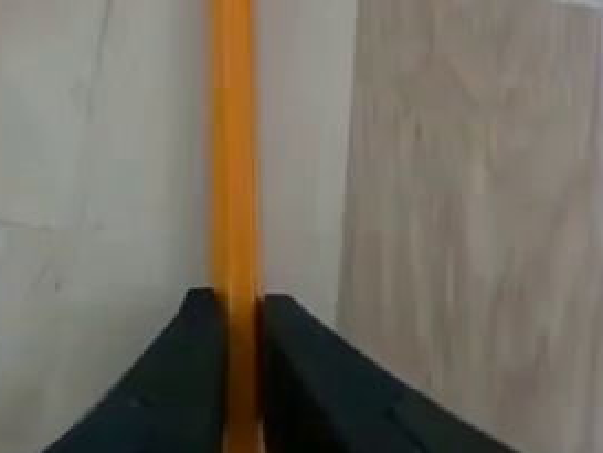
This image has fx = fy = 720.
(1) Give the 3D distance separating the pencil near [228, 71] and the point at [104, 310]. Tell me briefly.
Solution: Approximately 3.6 cm.
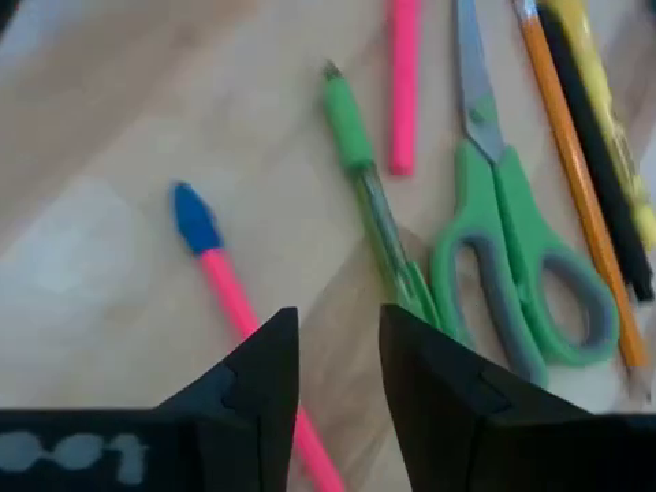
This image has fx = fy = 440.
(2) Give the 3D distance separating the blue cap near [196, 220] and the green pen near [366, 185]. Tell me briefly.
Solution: Approximately 6.2 cm.
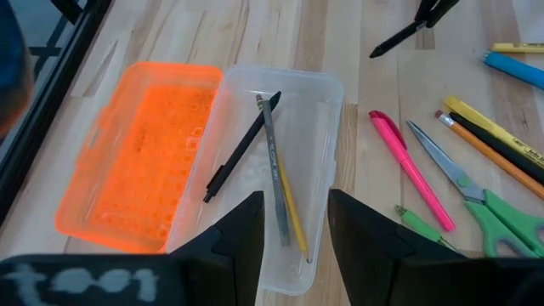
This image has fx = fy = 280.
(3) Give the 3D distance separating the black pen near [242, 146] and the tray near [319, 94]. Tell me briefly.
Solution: Approximately 10.4 cm.
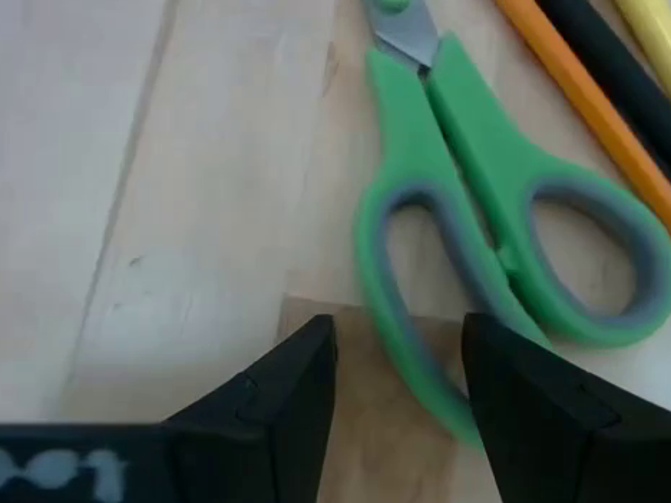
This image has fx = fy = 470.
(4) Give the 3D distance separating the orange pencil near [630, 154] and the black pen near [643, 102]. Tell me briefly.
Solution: Approximately 1.4 cm.
